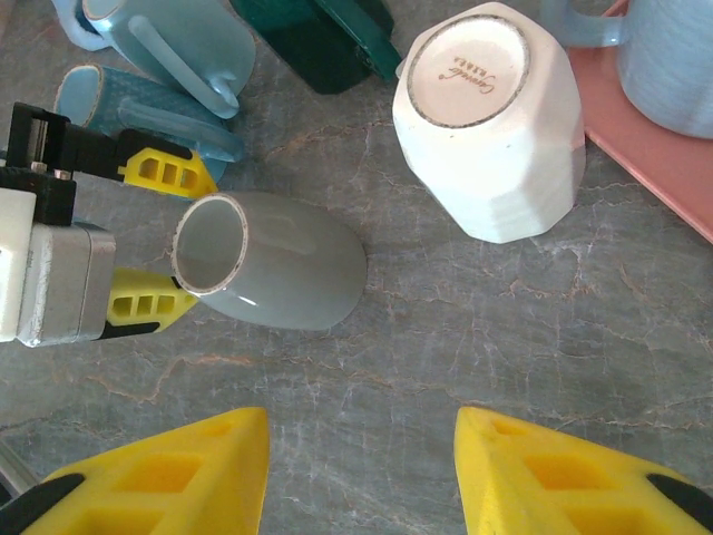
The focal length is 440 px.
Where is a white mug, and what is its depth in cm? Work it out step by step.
Position in the image: (488, 106)
Endpoints: (405, 154), (578, 96)
Span in the image = sqrt((578 - 405)**2 + (154 - 96)**2) = 182 px
True span ~ 7.1 cm
Distance from the camera = focal length * true span / span in the image = 440 * 7.1 / 182 = 17.2 cm
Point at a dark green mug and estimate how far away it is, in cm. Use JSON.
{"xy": [335, 41], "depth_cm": 27.7}
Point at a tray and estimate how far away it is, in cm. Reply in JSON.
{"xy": [670, 162], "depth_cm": 22.0}
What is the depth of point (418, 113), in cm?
16.7
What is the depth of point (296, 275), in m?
0.234
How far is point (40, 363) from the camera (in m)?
0.430
